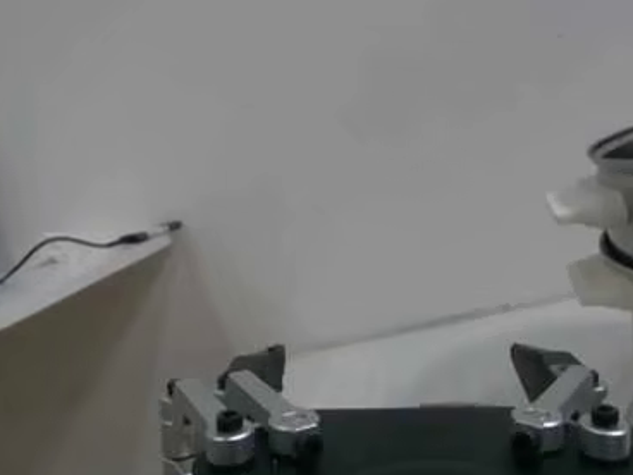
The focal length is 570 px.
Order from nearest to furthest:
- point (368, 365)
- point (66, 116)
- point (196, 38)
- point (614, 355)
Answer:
point (614, 355) < point (368, 365) < point (196, 38) < point (66, 116)

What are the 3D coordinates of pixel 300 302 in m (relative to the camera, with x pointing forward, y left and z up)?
(0.803, 0.021, -0.090)

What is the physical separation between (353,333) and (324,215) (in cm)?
17.0

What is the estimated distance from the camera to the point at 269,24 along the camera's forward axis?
72.2cm

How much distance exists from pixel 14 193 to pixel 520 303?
0.745m

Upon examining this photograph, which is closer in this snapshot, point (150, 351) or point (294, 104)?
point (294, 104)

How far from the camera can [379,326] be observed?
2.564ft

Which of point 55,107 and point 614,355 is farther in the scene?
point 55,107

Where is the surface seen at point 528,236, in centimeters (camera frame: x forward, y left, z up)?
(70.3, -27.3, 0.1)

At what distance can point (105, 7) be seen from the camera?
77.2 centimetres

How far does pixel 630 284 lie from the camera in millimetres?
349

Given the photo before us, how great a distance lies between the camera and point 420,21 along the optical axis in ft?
2.211

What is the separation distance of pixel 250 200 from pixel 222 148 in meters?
0.079

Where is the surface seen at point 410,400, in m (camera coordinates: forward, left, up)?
(0.580, -0.098, -0.167)

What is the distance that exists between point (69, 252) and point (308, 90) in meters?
0.389

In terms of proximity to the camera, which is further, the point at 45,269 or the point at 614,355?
the point at 45,269

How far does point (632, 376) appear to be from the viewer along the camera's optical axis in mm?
496

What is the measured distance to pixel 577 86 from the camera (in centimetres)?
64.6

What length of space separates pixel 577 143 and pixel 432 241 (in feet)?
0.714

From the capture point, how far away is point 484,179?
70.0cm

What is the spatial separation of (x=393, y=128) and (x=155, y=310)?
44.2cm

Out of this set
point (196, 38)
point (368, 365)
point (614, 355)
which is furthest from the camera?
point (196, 38)

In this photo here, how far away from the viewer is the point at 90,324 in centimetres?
89.9
